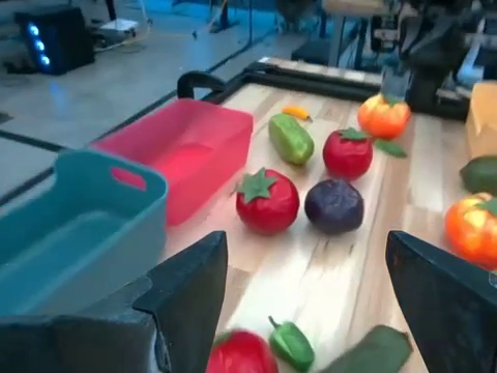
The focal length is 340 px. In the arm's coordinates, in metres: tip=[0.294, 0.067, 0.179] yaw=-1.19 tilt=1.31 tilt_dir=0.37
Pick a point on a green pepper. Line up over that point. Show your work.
Green pepper: at (290, 138)
Spot straight below the gripper: below the picture
Offset right in the picture ≈ 0.015 m
Offset up in the picture ≈ 0.343 m
Picture right, in the arm's axes = (cos(yaw), sin(yaw)) = (cos(-1.19), sin(-1.19)) = (0.372, -0.928)
Picture up, in the arm's axes = (-sin(yaw), cos(yaw)) = (0.928, 0.372)
Move = offset right × picture right + offset up × picture up = 0.015 × (0.372, -0.928) + 0.343 × (0.928, 0.372) = (0.324, 0.114) m
Goal = tip + move = (0.294, 0.067) + (0.324, 0.114) = (0.618, 0.181) m
Length of the move = √(0.324² + 0.114²) = 0.343 m
Already lined up (within 0.02 m)? 0.343 ≥ 0.02, so no
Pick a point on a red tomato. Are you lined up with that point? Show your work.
Red tomato: at (267, 196)
Spot straight below the gripper: below the picture
Offset right in the picture ≈ -0.014 m
Offset up in the picture ≈ 0.188 m
Picture right, in the arm's axes = (cos(yaw), sin(yaw)) = (cos(-1.19), sin(-1.19)) = (0.372, -0.928)
Picture up, in the arm's axes = (-sin(yaw), cos(yaw)) = (0.928, 0.372)
Move = offset right × picture right + offset up × picture up = -0.014 × (0.372, -0.928) + 0.188 × (0.928, 0.372) = (0.169, 0.083) m
Goal = tip + move = (0.294, 0.067) + (0.169, 0.083) = (0.463, 0.150) m
Length of the move = √(0.169² + 0.083²) = 0.188 m
Lined up (within 0.02 m)? 0.188 ≥ 0.02, so no
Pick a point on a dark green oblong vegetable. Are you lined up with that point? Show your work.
Dark green oblong vegetable: at (493, 174)
Spot straight below the gripper: below the picture
Offset right in the picture ≈ 0.271 m
Offset up in the picture ≈ 0.279 m
Picture right, in the arm's axes = (cos(yaw), sin(yaw)) = (cos(-1.19), sin(-1.19)) = (0.372, -0.928)
Picture up, in the arm's axes = (-sin(yaw), cos(yaw)) = (0.928, 0.372)
Move = offset right × picture right + offset up × picture up = 0.271 × (0.372, -0.928) + 0.279 × (0.928, 0.372) = (0.360, -0.148) m
Goal = tip + move = (0.294, 0.067) + (0.360, -0.148) = (0.654, -0.081) m
Length of the move = √(0.360² + (-0.148)²) = 0.389 m
Lined up (within 0.02 m)? 0.389 ≥ 0.02, so no
